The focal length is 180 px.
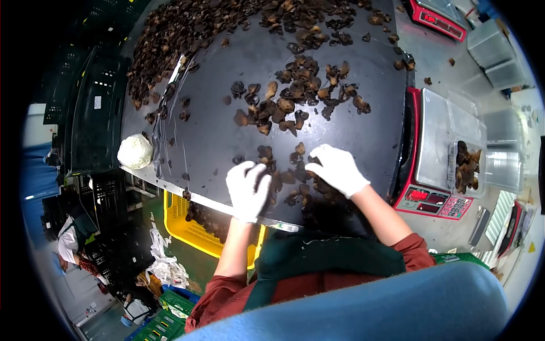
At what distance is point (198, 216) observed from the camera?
0.934m

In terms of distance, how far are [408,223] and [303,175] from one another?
34.8cm

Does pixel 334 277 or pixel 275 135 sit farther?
pixel 275 135

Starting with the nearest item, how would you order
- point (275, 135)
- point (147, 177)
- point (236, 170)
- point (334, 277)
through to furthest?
1. point (334, 277)
2. point (236, 170)
3. point (275, 135)
4. point (147, 177)

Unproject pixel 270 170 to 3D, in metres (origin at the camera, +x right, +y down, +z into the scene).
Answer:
(-0.046, -0.011, 0.428)

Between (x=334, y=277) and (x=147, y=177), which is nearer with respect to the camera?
(x=334, y=277)

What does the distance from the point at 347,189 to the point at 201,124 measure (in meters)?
0.424

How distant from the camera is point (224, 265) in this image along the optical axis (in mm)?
334

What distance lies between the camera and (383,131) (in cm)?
39.5

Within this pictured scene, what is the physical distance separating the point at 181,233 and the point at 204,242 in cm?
14.4

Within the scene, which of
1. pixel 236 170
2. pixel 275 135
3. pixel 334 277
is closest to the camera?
pixel 334 277

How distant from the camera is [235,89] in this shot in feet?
1.325

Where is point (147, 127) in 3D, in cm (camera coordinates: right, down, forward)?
(-54.4, -18.2, 48.6)

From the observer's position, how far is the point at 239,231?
0.353 m

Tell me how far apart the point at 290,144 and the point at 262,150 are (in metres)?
0.069

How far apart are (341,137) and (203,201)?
1.395 ft

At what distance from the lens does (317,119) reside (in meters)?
0.412

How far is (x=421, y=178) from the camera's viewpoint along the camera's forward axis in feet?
0.962

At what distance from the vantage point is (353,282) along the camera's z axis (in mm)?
194

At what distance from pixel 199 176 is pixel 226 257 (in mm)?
253

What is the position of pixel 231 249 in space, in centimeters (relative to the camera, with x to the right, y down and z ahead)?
(-12.7, 16.3, 34.5)

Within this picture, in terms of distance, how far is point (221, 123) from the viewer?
436 mm

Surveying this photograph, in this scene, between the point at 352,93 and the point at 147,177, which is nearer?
the point at 352,93
